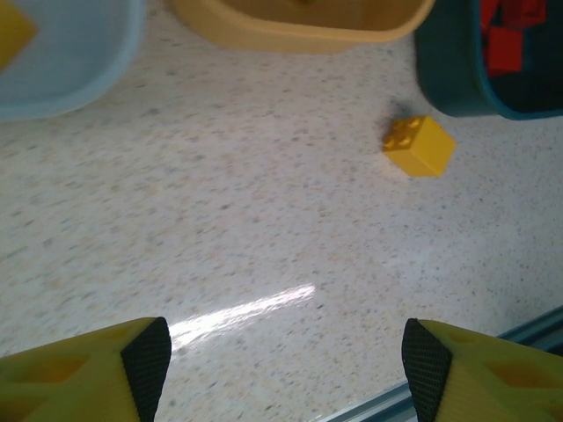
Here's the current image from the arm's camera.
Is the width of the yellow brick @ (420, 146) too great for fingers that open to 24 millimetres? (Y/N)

Y

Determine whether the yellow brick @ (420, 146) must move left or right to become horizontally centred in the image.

Left

